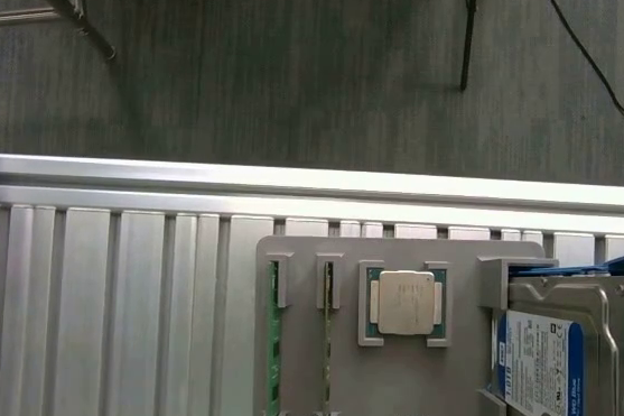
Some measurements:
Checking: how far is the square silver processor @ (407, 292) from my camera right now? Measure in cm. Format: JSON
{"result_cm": 30.2}
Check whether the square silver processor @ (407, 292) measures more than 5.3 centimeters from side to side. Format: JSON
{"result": false}
